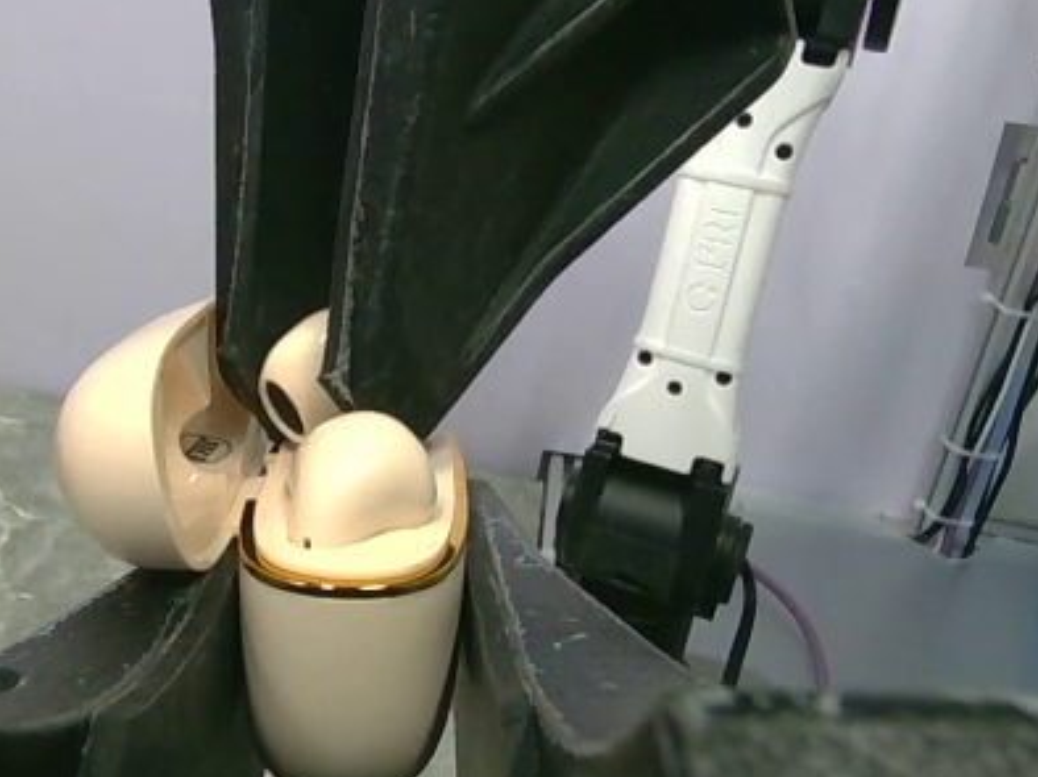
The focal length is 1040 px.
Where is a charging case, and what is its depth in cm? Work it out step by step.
Location: (343, 520)
Edge pixels: (148, 327), (443, 712)
Size in the image = sqrt((443 - 148)^2 + (712 - 327)^2) = 485 px
True size: about 4.8 cm
Distance from the camera = focal length * true size / size in the image = 1040 * 4.8 / 485 = 10.3 cm
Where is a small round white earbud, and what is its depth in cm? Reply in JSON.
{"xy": [296, 401], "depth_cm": 11.2}
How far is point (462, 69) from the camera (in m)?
0.103
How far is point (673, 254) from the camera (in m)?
0.460
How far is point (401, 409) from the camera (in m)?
0.108
